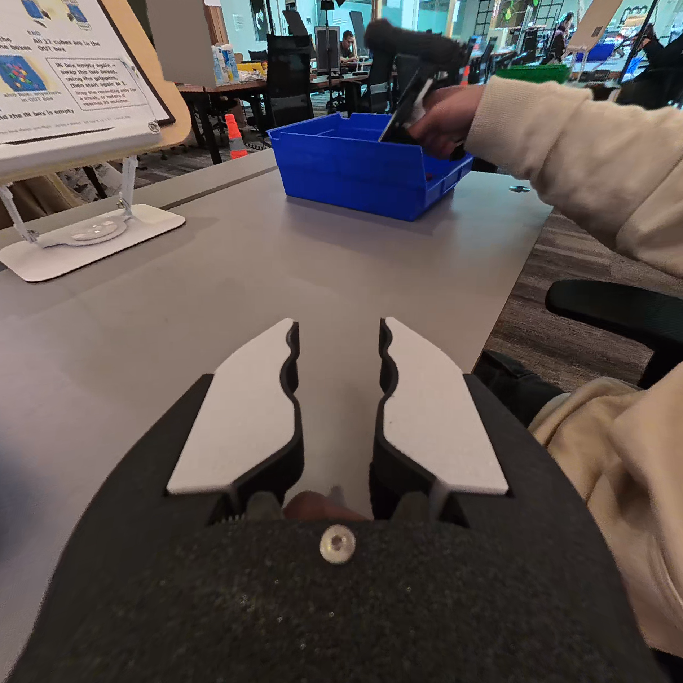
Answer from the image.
The grey table located at (220, 296) lies at roughly 13.0in from the camera.
The black chair located at (625, 314) lies at roughly 12.7in from the camera.
The z-distance from the camera to the spot at pixel (20, 128) is 11.9in.
The segment joining the blue box located at (352, 172) and the black chair located at (625, 314) has a length of 15.5in.
The spot at pixel (428, 391) has a depth from the camera of 3.4in.
Measured from the camera, the closer of the spot at pixel (352, 373) and the instruction sheet located at (71, 109) is the spot at pixel (352, 373).
In camera coordinates, the blue box located at (352, 172) has a depth of 17.4in.
